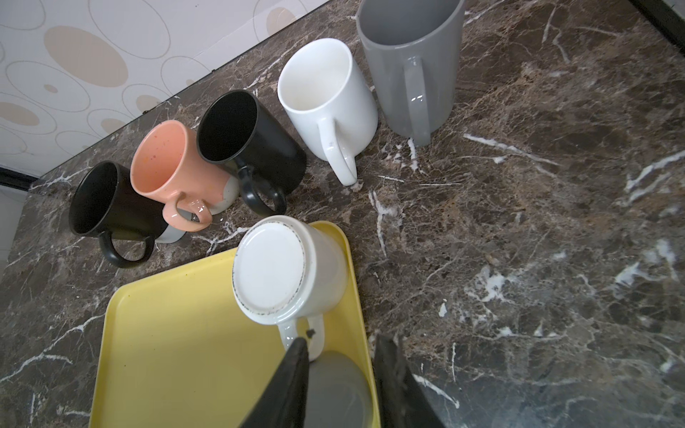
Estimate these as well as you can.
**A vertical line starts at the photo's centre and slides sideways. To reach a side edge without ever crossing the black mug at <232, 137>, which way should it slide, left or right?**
right

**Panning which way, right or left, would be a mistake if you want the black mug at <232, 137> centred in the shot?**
right

